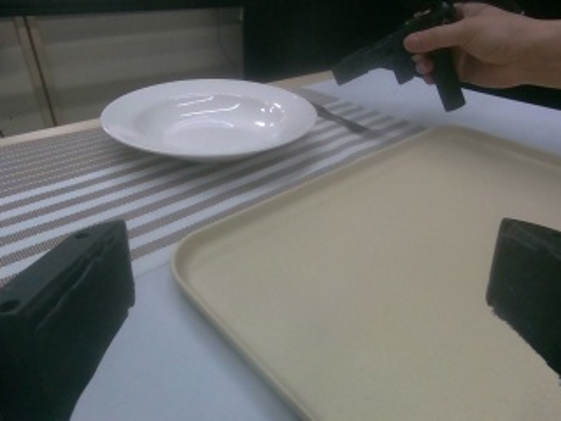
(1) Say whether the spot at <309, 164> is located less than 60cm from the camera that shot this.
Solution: yes
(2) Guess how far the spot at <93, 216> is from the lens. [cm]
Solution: about 28.1cm
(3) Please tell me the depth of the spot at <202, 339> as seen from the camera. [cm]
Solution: about 19.7cm
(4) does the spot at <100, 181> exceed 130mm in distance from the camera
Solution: yes
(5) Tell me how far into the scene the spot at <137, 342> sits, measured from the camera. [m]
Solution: about 0.193m
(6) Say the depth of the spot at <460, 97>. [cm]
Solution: about 41.9cm
